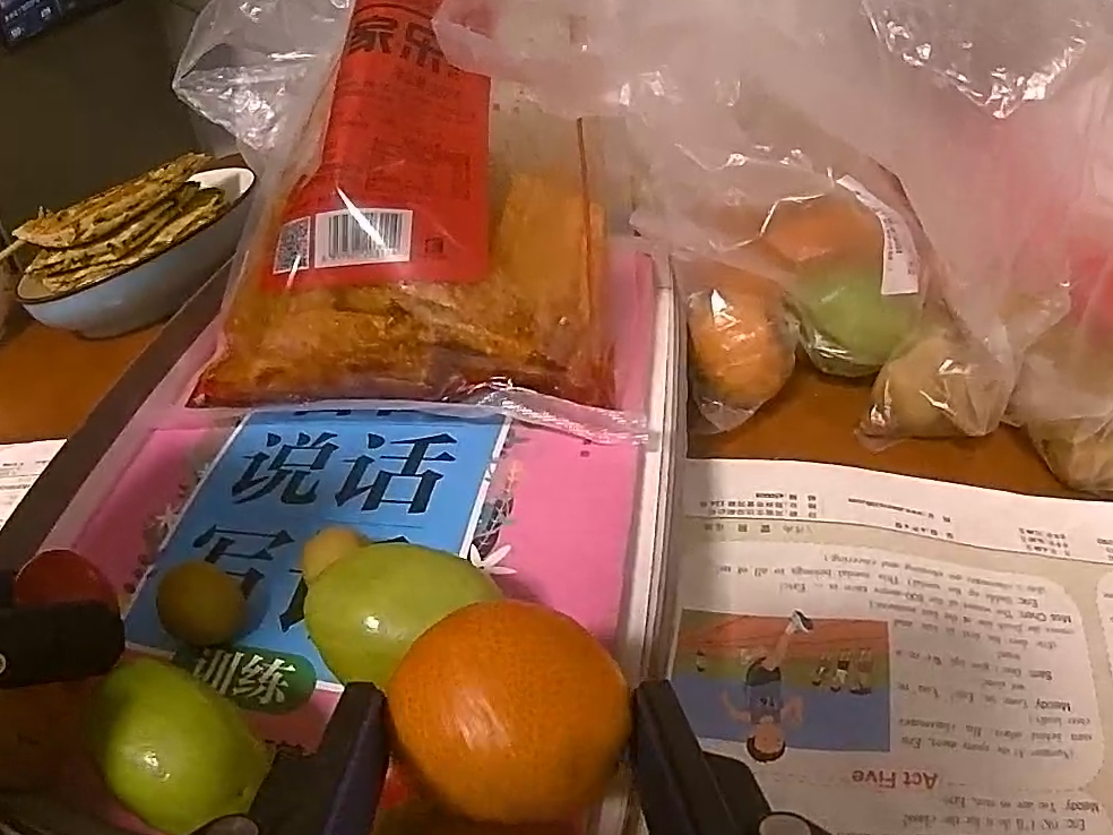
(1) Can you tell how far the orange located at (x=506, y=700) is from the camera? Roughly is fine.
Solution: 10cm
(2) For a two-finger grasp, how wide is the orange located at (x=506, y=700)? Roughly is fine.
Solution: 4cm
